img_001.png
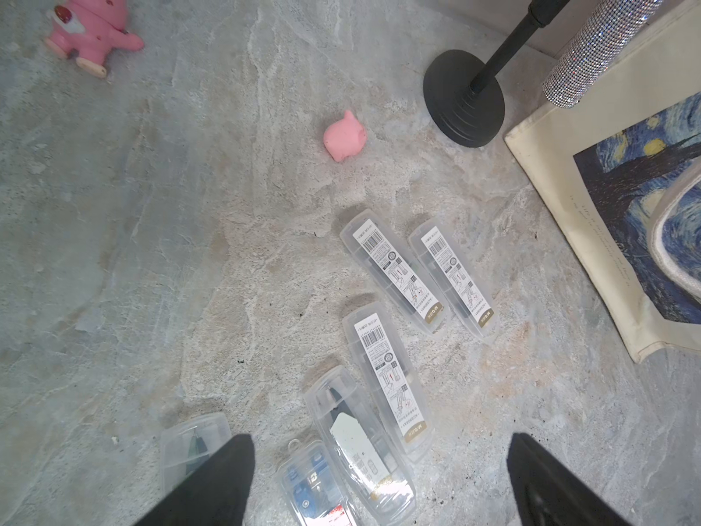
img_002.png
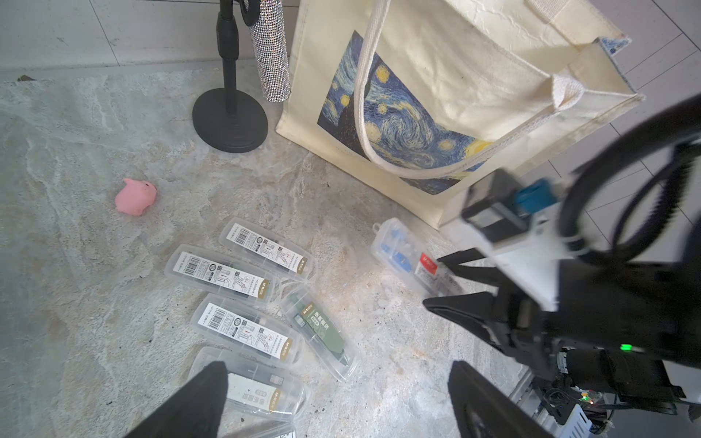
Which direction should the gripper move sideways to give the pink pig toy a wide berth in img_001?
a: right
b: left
a
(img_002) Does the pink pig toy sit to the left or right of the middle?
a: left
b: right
a
